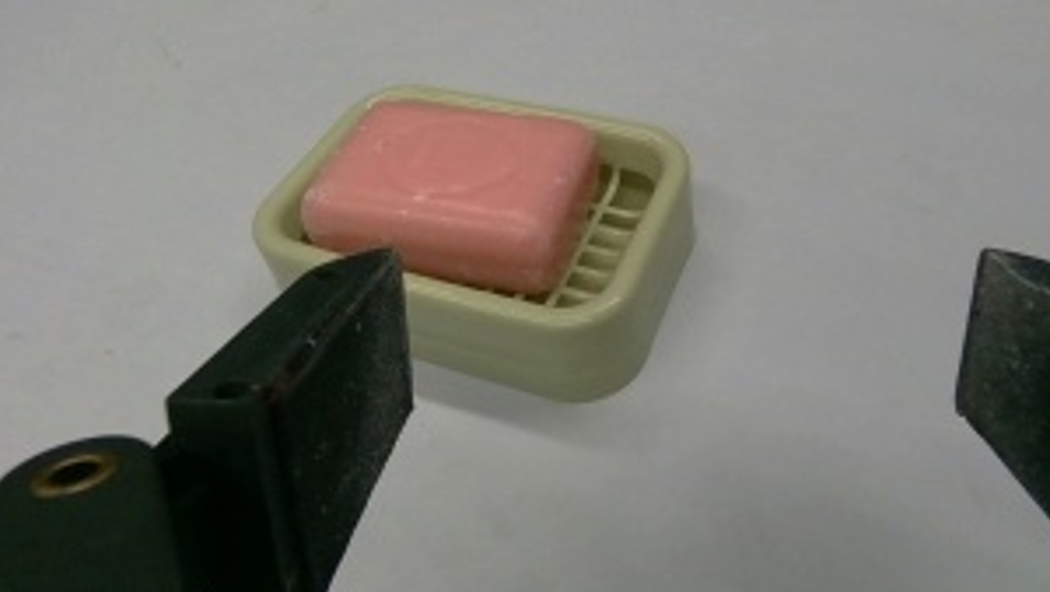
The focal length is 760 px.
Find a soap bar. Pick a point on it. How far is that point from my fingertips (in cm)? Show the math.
Where the fingertips would meet: at (681, 324), depth ≈ 11.2 cm
Soap bar: at (456, 183), depth ≈ 21.3 cm
Ahead = object depth - fingertip depth = 21.3 - 11.2 = 10.1 cm
Right of the fingertips ≈ -5.5 cm
Down from the fingertips ≈ -3.2 cm
Distance = √(ahead² + right² + down²) = √(10.1² + (-5.5)² + (-3.2)²) = 11.9 cm
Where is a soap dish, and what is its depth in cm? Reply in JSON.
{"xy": [558, 345], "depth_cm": 19.9}
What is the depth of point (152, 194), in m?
0.289
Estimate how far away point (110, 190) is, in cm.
29.3
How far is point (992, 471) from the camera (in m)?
0.194
